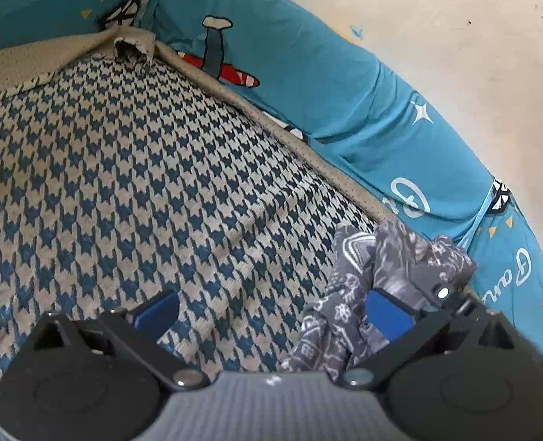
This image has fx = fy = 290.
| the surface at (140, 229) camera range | 21 cm |
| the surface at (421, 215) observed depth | 41 cm |
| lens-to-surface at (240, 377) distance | 6 cm |
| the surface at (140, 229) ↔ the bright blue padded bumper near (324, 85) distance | 32 cm |
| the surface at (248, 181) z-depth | 31 cm |
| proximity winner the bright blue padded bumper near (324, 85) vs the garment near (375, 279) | The garment |
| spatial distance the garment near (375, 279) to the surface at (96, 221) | 24 cm |
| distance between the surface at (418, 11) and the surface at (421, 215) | 35 cm |
